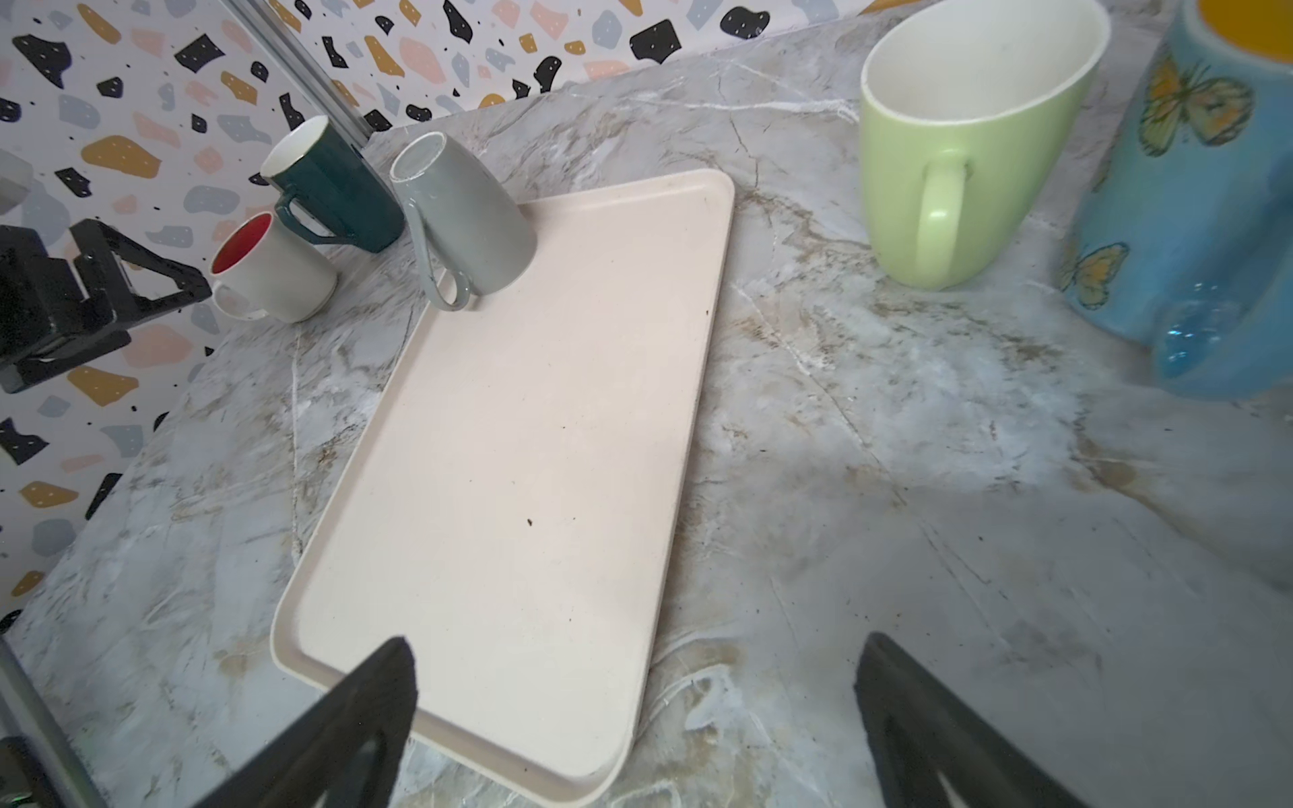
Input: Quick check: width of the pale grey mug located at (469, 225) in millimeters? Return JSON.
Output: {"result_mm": 80}
